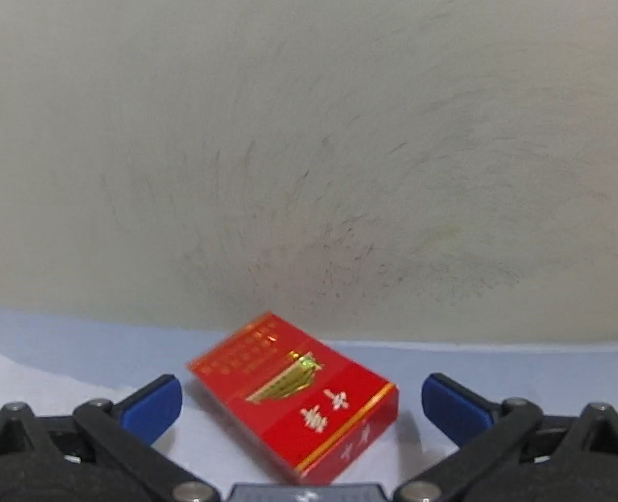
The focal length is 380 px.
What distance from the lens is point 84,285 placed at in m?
0.281

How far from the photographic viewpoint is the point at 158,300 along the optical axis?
26.3 cm

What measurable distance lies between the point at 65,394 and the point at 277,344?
0.161 metres

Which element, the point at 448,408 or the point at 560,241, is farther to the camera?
the point at 560,241

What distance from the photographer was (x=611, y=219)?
0.527 feet

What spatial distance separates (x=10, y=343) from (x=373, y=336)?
12.04 inches

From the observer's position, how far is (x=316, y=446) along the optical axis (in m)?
0.118

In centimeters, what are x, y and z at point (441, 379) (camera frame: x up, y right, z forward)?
(-4.2, 4.4, 11.6)

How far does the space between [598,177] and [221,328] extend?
245 mm

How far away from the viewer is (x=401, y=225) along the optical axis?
0.645 ft

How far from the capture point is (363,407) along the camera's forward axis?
0.404ft

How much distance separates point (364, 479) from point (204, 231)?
0.536ft

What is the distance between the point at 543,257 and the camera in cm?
18.3

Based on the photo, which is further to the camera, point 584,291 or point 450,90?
point 584,291

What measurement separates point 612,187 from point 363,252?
14.5 cm

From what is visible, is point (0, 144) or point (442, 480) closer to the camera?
point (442, 480)

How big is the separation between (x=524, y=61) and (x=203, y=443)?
9.14 inches

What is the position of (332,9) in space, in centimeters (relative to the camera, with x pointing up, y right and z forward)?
(10.8, 1.0, 14.6)

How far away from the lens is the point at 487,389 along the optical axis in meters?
0.165

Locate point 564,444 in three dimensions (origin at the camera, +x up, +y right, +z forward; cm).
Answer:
(-4.0, 5.6, 6.1)

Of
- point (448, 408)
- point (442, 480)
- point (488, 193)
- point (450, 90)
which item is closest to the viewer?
point (442, 480)

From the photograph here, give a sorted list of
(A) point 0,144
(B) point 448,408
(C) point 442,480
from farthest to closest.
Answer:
(A) point 0,144 → (B) point 448,408 → (C) point 442,480

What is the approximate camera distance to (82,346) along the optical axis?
0.789 ft
